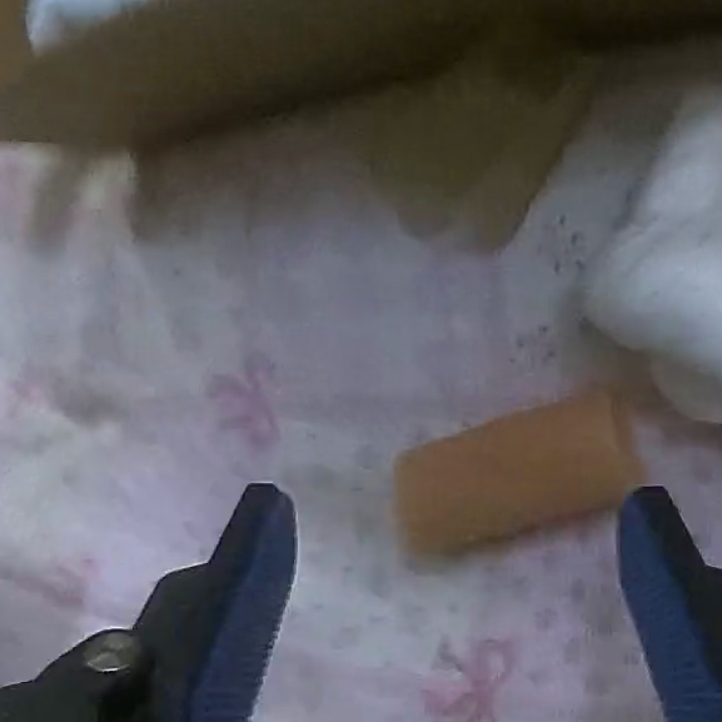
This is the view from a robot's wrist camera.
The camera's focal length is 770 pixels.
> Tell me if the small tan roll at <549, 462> is wider than 5.2 centimetres. Yes or no?
No.
> depth from camera for the small tan roll at <549, 462>
Use centimetres. Number only.
14.3
